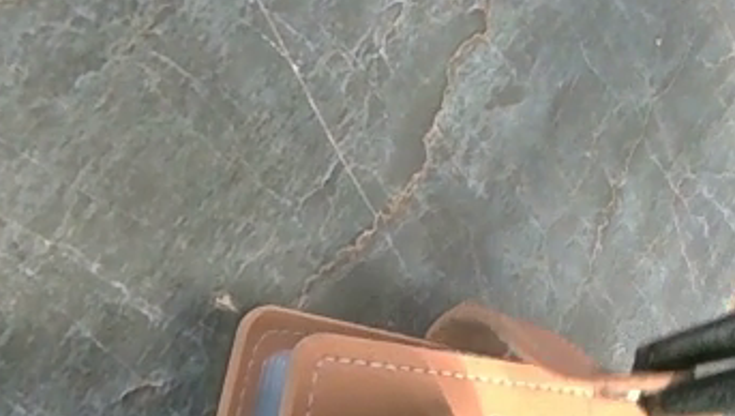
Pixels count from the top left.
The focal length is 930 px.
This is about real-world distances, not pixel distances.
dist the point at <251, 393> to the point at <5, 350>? 3.5 centimeters or so.
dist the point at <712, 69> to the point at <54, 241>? 17.7 centimeters or so.
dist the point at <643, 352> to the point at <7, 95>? 9.7 centimeters or so.
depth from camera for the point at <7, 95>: Approximately 12.9 centimeters.
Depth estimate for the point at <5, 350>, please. I'd estimate 12.9 centimeters.
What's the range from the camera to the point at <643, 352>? Maybe 14.0 centimeters.
